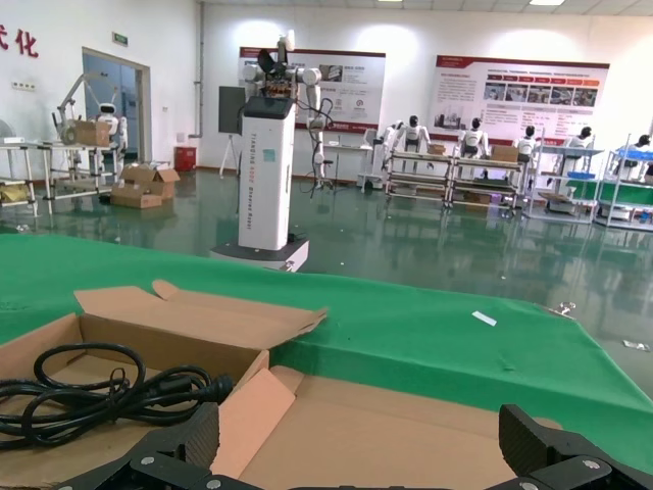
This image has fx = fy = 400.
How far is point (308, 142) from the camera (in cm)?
629.8
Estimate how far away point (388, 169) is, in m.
6.09
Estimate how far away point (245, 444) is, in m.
0.33
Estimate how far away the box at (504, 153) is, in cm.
544.0
